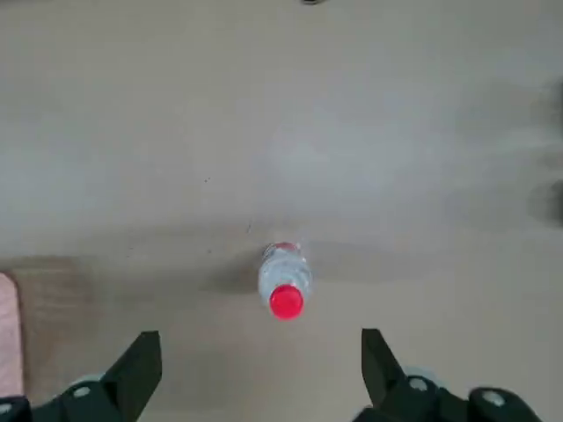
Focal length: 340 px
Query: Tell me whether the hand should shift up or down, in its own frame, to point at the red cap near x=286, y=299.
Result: down
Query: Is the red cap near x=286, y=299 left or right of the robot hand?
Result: right
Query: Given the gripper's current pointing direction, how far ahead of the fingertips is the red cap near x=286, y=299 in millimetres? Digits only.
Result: 154
